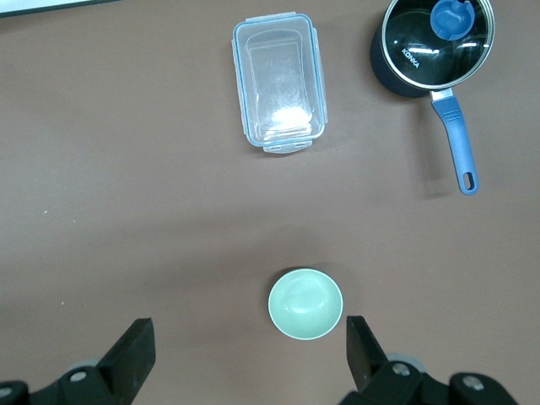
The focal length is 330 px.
width of the smooth pale mint-green bowl in scene	5.4 in
the blue handle distance from lens	20.4 in
the smooth pale mint-green bowl distance from viewpoint	25.1 in
real distance the smooth pale mint-green bowl at (305, 299) to the blue handle at (447, 107)	16.6 in
